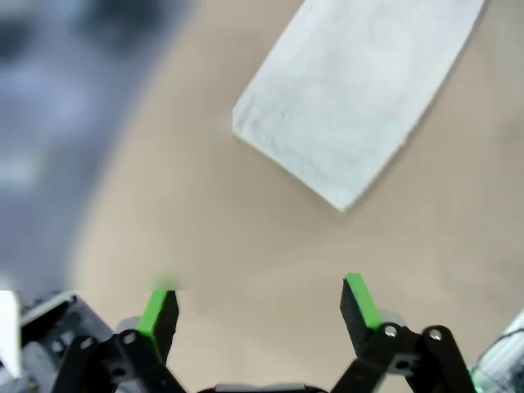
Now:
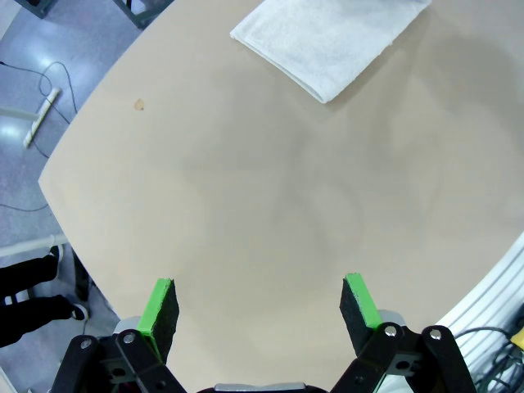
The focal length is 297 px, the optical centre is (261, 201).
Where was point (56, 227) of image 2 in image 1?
hidden
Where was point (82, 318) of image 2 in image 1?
hidden
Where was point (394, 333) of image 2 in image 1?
on the gripper
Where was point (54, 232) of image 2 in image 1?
hidden
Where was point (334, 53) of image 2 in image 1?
[352, 141]
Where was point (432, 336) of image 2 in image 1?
on the gripper
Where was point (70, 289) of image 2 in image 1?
hidden
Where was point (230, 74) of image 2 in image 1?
[237, 182]
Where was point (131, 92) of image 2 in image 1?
[131, 209]
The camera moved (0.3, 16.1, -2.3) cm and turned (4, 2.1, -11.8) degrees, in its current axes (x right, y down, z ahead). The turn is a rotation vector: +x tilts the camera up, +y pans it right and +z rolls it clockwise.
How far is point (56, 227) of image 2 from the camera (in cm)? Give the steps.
Same point in image 1: hidden, so can't triangulate
Estimated depth: about 153.2 cm
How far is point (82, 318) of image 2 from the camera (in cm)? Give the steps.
Same point in image 1: hidden, so can't triangulate
Estimated depth: about 143.5 cm
